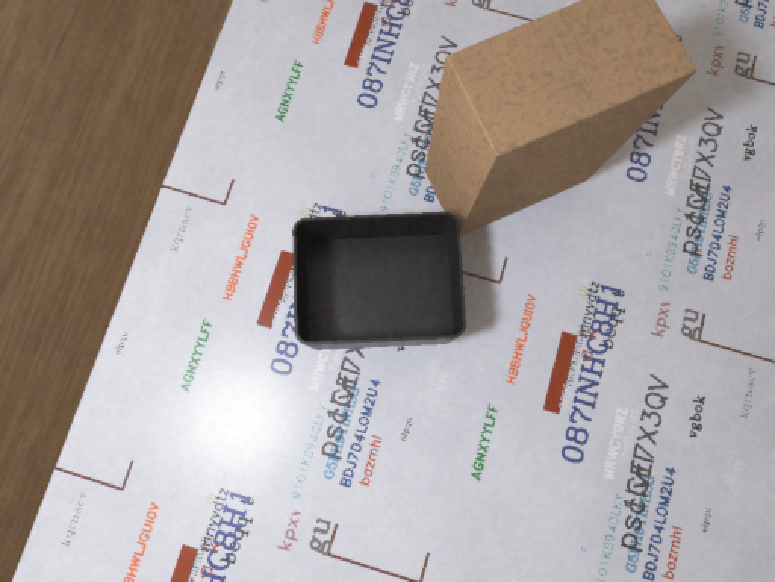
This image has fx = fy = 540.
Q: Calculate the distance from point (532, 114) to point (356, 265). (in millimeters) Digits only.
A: 181
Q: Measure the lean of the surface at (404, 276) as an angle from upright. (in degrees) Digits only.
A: 90
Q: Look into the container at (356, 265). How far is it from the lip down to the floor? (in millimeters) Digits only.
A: 50
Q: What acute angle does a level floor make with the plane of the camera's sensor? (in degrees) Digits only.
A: 10
